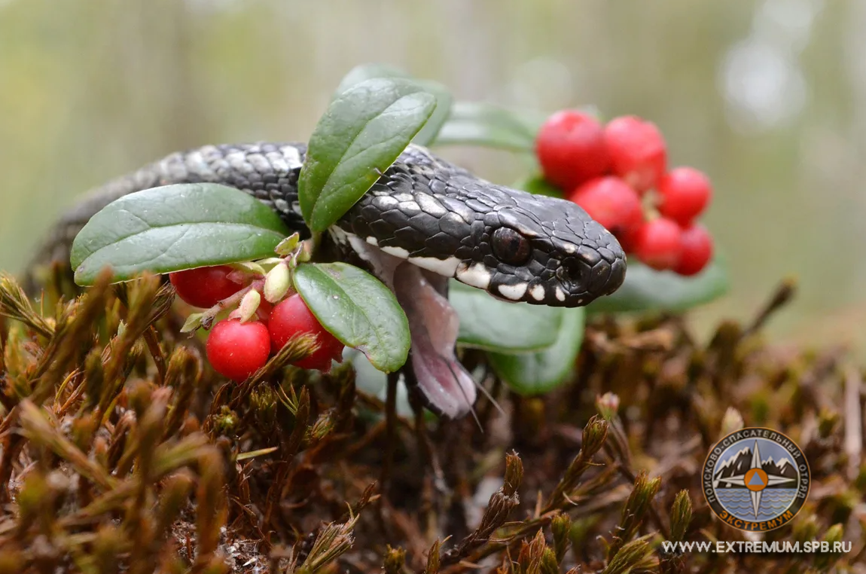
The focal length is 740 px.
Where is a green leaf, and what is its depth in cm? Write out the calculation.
Position in the image: (175, 232)
Edge pixels: (73, 245), (279, 216)
Size in the image = √((279 - 73)² + (245 - 216)²) = 208 px
Real size ≈ 2.3 cm
Depth = focal length × real size / size in the image = 740 × 2.3 / 208 = 8.2 cm
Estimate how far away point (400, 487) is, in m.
0.117
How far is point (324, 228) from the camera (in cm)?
8.6
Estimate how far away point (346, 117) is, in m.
0.086
